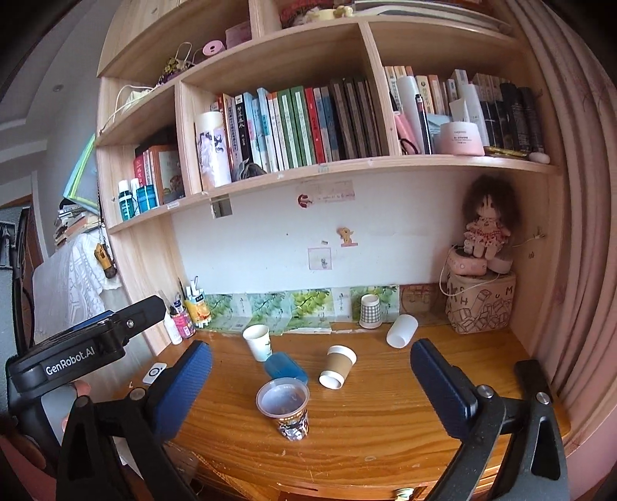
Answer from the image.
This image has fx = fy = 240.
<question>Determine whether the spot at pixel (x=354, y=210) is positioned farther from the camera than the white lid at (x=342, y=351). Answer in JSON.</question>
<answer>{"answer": true}</answer>
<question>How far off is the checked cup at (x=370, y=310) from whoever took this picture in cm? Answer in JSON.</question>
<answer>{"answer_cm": 66.4}</answer>
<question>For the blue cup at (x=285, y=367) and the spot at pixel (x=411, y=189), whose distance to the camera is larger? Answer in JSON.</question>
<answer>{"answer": "spot at pixel (x=411, y=189)"}</answer>
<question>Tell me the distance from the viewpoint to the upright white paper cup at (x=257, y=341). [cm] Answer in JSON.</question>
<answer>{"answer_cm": 57.9}</answer>
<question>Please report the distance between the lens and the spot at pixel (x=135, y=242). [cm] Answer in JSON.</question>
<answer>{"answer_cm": 61.2}</answer>
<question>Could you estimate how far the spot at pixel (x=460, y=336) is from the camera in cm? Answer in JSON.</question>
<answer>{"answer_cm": 54.9}</answer>
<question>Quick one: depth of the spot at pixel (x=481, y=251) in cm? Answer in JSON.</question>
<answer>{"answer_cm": 50.8}</answer>
